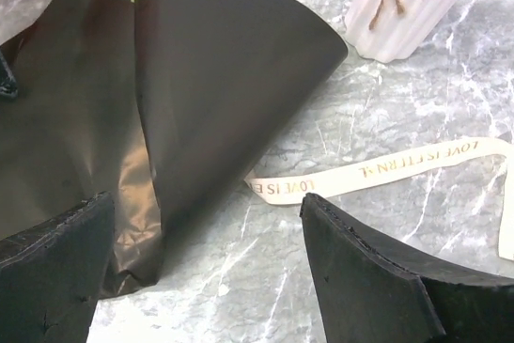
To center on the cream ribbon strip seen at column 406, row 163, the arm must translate right.
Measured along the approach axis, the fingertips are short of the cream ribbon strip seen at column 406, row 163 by 14.3 cm.
